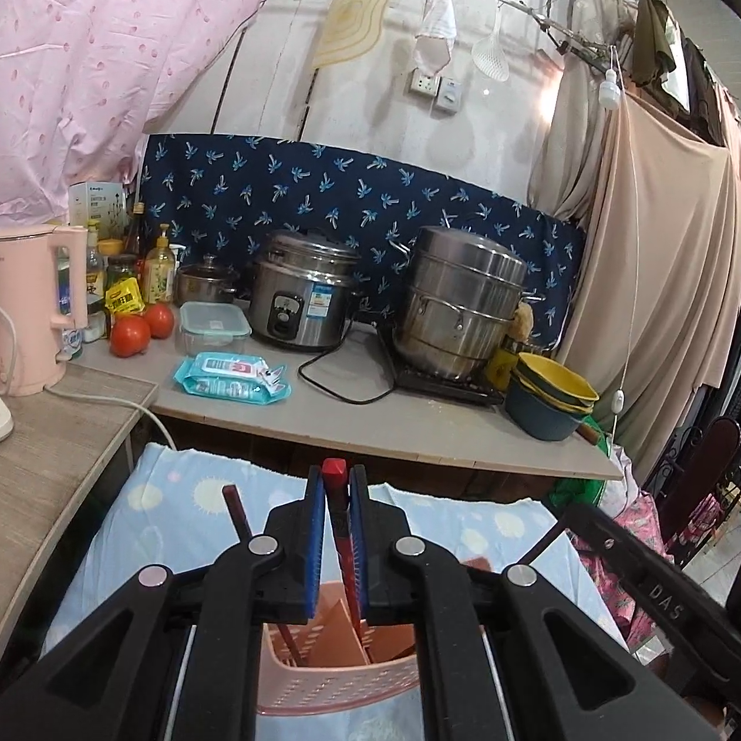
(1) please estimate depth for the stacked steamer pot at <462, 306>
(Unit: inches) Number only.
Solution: 27.9
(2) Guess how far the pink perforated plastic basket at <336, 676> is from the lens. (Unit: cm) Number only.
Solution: 15.8
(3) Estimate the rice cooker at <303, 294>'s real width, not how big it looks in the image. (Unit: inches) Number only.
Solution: 9.5
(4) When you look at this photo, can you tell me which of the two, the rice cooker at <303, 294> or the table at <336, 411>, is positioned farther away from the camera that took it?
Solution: rice cooker
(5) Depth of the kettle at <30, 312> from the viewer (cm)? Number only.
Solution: 36.5
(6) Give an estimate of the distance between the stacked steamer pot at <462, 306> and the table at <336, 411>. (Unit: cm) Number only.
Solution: 34.2
